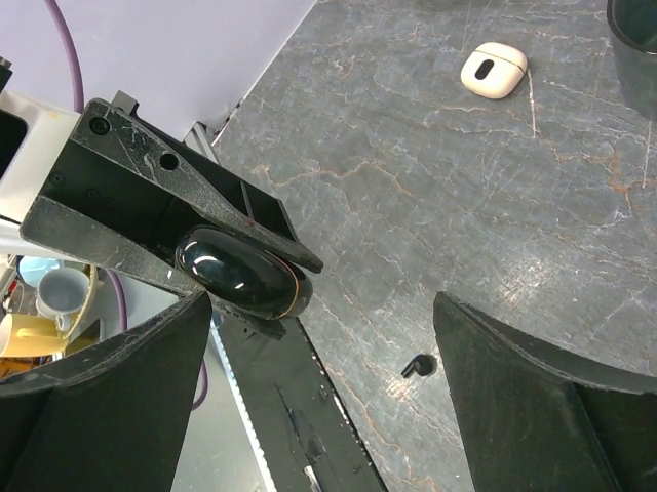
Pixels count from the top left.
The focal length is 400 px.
depth at pixel (445, 383) = 334 mm
depth at pixel (428, 296) = 361 mm
depth at pixel (502, 419) = 93 mm
depth at pixel (156, 436) = 102 mm
depth at pixel (548, 352) = 89 mm
depth at pixel (107, 404) = 80 mm
